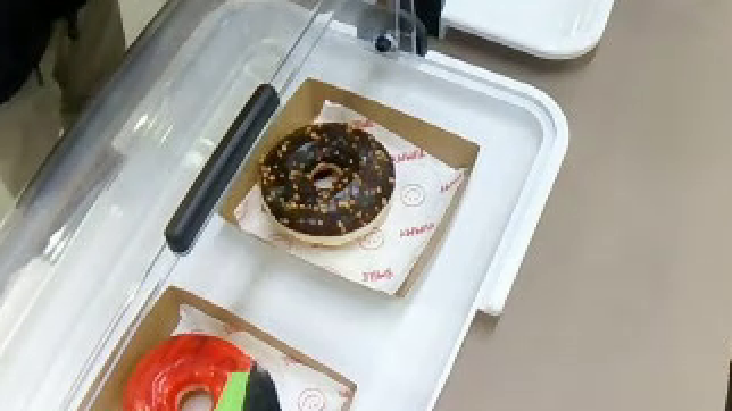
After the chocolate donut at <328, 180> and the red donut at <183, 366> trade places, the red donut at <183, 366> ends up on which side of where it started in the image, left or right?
Right.
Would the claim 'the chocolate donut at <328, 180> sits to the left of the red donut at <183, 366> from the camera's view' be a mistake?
Yes.
